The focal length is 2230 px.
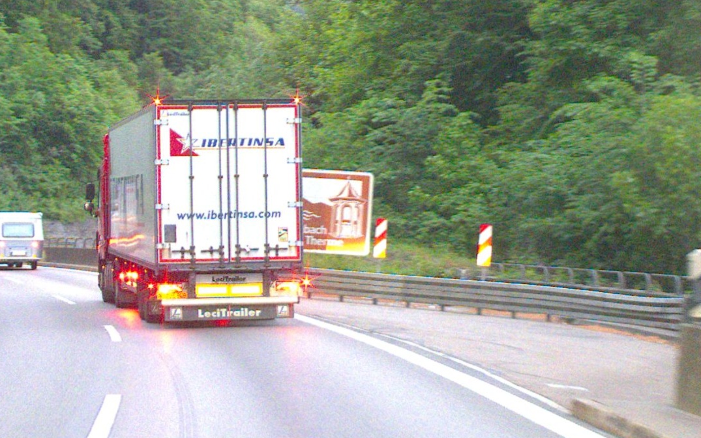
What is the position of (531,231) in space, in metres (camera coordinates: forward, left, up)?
(67.04, -5.42, -0.35)

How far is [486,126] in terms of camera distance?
7523 cm

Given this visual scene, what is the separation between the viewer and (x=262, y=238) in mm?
37518

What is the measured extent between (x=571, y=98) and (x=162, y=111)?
31722mm

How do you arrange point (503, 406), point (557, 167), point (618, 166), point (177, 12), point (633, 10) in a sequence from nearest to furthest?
point (503, 406) → point (177, 12) → point (618, 166) → point (557, 167) → point (633, 10)

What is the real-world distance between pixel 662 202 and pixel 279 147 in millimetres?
19585

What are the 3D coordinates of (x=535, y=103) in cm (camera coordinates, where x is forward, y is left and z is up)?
(7289, -600, 373)

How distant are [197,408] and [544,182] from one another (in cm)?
4747

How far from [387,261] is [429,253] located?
2.28 meters

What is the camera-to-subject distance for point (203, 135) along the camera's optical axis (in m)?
37.3

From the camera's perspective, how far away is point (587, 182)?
6434cm

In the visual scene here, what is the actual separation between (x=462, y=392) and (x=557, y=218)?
129ft

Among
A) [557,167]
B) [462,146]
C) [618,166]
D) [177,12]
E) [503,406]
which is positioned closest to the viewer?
[503,406]

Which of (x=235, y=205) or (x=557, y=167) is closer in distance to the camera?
(x=235, y=205)

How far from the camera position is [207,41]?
3724 centimetres

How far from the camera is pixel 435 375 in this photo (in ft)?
81.5

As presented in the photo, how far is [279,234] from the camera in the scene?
37502mm

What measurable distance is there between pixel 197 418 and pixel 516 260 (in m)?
44.0

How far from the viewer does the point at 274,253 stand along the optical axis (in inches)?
1478

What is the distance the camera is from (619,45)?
226 ft

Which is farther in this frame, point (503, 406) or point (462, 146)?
point (462, 146)

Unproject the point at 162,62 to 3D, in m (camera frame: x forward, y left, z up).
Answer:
(37.30, 3.14, 2.59)

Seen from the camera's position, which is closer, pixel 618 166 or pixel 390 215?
pixel 618 166
